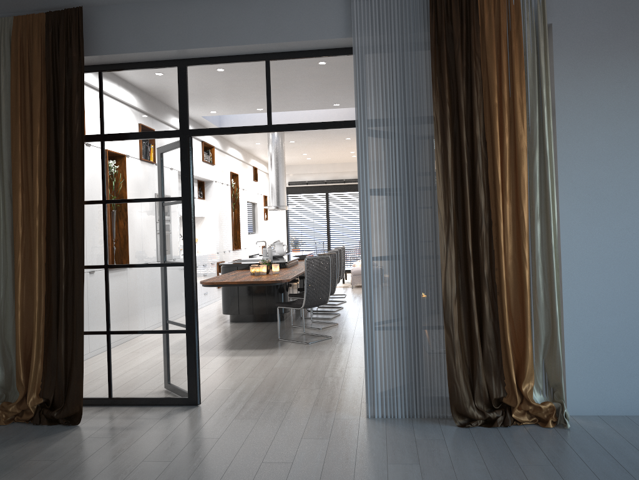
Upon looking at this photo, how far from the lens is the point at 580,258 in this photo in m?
3.80

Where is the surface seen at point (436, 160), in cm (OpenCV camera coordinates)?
(79, -44, 373)

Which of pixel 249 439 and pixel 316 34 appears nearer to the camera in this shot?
pixel 249 439

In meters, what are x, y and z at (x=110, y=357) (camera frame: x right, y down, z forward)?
(-1.66, 1.04, 4.38)

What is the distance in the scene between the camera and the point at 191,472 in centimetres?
310

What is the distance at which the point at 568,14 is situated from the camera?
3.82 meters

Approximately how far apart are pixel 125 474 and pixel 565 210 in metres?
3.23

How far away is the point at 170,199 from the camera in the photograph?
433 centimetres

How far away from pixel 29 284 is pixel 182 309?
1133 mm

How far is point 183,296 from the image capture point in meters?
4.32

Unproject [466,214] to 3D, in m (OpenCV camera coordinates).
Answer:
(0.99, -0.08, 3.71)

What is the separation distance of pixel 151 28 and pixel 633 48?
3.43m

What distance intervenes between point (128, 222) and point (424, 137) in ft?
7.79

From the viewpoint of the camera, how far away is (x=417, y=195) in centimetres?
387

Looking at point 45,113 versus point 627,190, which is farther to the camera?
point 45,113

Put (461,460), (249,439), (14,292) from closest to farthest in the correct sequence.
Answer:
(461,460), (249,439), (14,292)

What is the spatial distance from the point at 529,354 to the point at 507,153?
135 centimetres

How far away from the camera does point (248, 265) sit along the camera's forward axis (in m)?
8.11

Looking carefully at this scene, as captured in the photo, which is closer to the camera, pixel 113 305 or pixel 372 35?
pixel 372 35

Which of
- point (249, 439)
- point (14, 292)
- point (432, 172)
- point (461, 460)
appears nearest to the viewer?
point (461, 460)

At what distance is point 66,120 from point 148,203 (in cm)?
84

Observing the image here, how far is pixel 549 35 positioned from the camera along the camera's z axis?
3896 mm

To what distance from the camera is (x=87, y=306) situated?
4.41m
